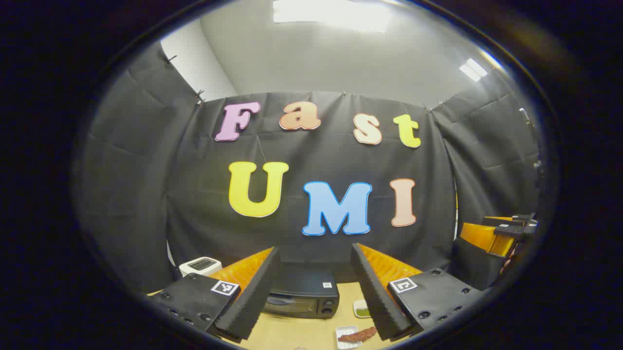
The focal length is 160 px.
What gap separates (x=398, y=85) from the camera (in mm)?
1769

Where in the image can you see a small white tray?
(341,332)

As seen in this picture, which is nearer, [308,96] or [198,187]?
[198,187]

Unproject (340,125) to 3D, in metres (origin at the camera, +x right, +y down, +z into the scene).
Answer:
(0.177, -0.352, 0.886)

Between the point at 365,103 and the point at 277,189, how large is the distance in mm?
864

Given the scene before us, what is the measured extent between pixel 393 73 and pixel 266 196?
8.084 feet

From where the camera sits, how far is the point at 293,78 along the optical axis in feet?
6.486

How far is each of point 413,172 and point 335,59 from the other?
78.77 inches

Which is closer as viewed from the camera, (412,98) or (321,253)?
(321,253)

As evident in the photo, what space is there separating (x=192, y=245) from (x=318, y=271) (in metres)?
0.807

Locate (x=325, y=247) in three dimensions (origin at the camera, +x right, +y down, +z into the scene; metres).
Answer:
(0.071, 0.422, 0.736)

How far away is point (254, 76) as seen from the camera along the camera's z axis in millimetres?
1903

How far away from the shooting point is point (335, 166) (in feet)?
2.758

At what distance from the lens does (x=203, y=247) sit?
695 millimetres

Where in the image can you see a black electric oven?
[302, 294]

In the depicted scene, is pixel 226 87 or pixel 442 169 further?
pixel 226 87

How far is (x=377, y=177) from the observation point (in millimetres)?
831

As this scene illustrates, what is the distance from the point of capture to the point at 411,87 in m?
1.712

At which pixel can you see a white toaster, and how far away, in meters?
(200,266), 0.467 meters

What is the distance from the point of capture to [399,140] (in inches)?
34.31
